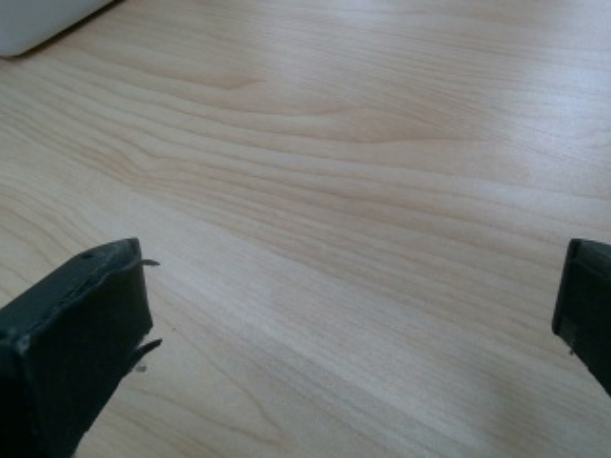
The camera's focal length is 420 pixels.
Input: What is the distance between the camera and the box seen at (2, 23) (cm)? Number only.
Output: 22.2
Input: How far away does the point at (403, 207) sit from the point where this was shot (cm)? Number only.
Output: 14.9
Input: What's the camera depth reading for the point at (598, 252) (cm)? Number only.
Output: 7.5
